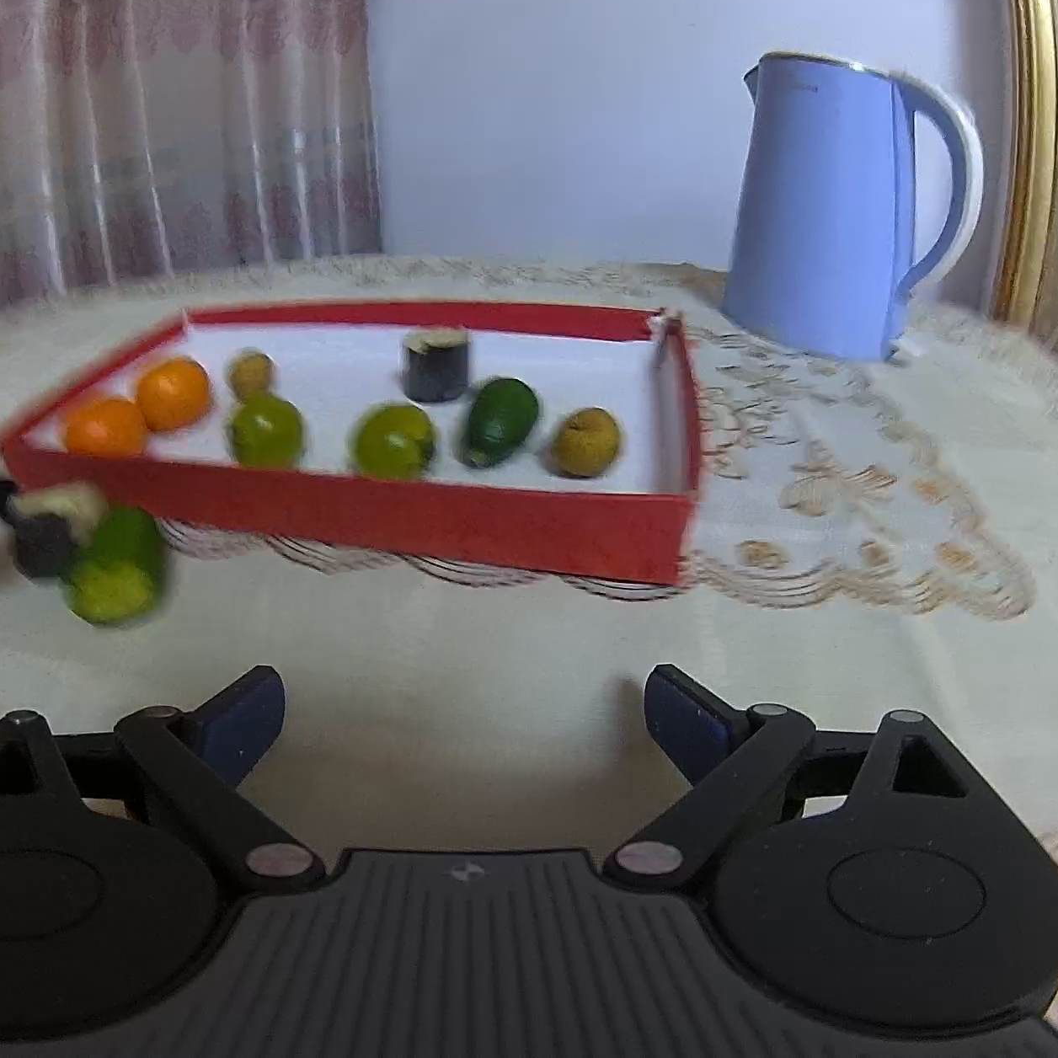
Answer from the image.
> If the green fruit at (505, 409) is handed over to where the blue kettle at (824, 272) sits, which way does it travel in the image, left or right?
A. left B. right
B
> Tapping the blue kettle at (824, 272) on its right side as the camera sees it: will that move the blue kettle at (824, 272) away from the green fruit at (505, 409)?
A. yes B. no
B
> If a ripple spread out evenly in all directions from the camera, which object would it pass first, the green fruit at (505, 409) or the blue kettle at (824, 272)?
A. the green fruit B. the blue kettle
A
